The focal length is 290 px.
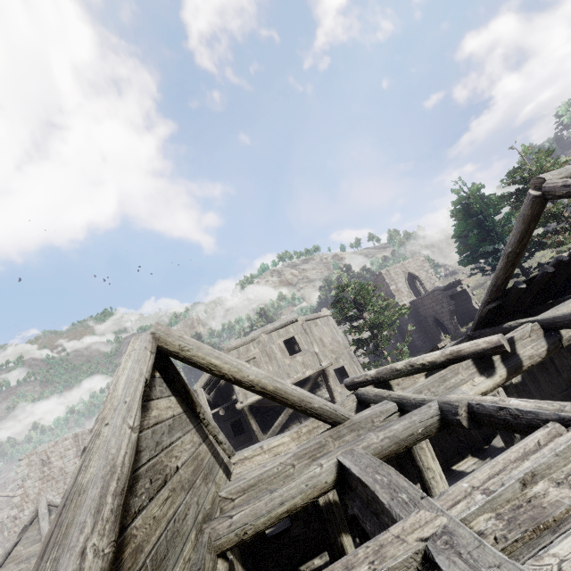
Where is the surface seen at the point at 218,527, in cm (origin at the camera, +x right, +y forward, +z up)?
(-96, 409, -347)

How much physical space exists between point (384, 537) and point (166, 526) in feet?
7.81

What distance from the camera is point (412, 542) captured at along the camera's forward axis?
7.82 feet

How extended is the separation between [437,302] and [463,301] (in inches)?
136

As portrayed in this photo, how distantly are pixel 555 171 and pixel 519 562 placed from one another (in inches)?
323

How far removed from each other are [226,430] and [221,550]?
1539cm

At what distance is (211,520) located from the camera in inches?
169

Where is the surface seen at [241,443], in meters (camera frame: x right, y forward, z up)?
(-2.77, 17.94, -9.95)

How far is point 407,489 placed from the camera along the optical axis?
10.1ft

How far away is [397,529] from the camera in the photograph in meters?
2.59

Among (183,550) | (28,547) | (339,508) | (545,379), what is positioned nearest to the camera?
(183,550)

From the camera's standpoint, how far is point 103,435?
2.63 m

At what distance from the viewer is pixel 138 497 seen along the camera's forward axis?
9.68ft

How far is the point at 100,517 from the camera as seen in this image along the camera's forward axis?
6.49ft

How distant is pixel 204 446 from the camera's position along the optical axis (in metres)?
5.95

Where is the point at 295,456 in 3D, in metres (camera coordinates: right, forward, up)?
(0.21, 5.83, -3.49)

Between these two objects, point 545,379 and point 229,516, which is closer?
point 229,516

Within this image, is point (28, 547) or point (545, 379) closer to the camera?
point (545, 379)

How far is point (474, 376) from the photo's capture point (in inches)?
270

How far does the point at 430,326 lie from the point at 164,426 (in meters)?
31.0

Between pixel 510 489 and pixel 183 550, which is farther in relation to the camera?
pixel 183 550

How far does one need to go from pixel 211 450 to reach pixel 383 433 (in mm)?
3807

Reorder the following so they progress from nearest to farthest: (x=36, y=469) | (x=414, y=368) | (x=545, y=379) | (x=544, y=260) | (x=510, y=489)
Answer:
(x=510, y=489) < (x=414, y=368) < (x=545, y=379) < (x=36, y=469) < (x=544, y=260)
